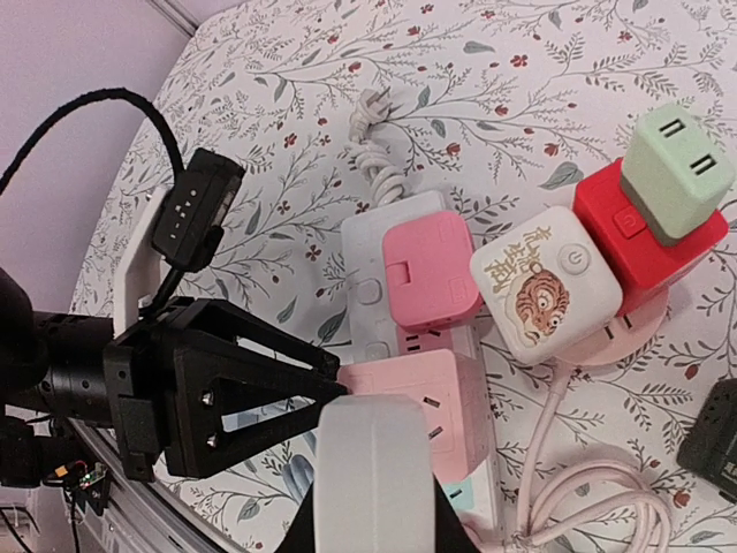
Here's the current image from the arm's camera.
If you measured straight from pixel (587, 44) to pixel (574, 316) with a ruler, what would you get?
~27.5 centimetres.
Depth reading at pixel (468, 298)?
~20.9 centimetres.
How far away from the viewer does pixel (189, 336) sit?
~15.1 centimetres.
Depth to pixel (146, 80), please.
~61.0 centimetres.
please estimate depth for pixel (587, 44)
~27.0 centimetres.
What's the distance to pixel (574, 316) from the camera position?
~14.8 centimetres.
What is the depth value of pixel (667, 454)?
~17.3 centimetres.
